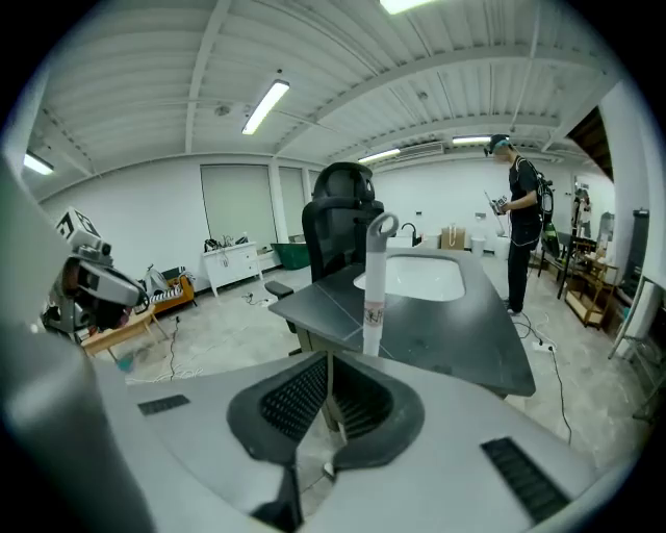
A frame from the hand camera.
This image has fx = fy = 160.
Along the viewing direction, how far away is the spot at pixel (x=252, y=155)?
Approximately 2.73 meters.

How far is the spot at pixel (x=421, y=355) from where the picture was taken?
Roughly 0.17 meters.

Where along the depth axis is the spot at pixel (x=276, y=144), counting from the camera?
Somewhere near 2.72 meters.

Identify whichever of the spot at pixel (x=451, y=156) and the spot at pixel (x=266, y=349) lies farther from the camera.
Farther: the spot at pixel (x=451, y=156)

